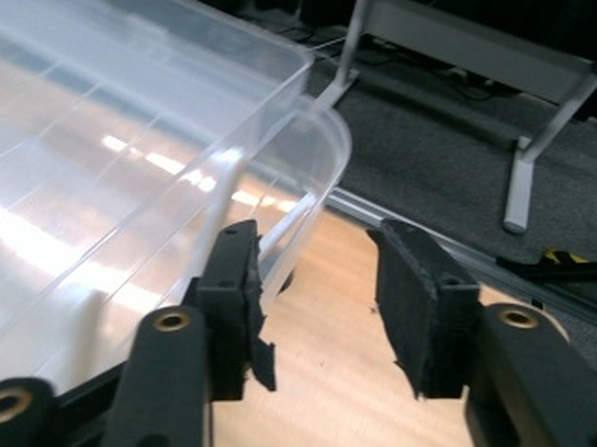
**Question:** From where this photo was taken, how far away is the surface at (586, 90)? In cm, please. No need to be exact. Say it as you would aloud.
**Answer:** one hundred twenty-nine centimetres

**Question:** Give me the range from the camera to the surface at (508, 170). In cm, please. No need to be exact. Say it as you would aloud.
**Answer:** one hundred fifty-two centimetres

**Question:** If you stretched a string from the surface at (523, 241) straight to the surface at (519, 60), how long would it be? In cm, please. No need to be exact. Say it as you would aloud.
**Answer:** fifty-nine centimetres

**Question:** Measure the straight-line distance from the surface at (586, 90) to the surface at (551, 284). In cm, please. No need to be exact. Say it as you would aloud.
**Answer:** sixty-three centimetres

**Question:** What's the depth to the surface at (519, 60)? In cm, please. No need to be exact. Say it as you would aloud.
**Answer:** one hundred thirty-four centimetres

**Question:** distance camera the surface at (523, 241)
In cm, please. No need to be exact. Say it as you would aloud.
**Answer:** one hundred thirty-two centimetres

**Question:** camera to the surface at (551, 284) distance pls
In cm, please. No need to be exact. Say it as you would aloud.
**Answer:** one hundred seventeen centimetres

**Question:** Quick sanity check: the surface at (478, 53) more than 70 centimetres out from the camera?
**Answer:** yes

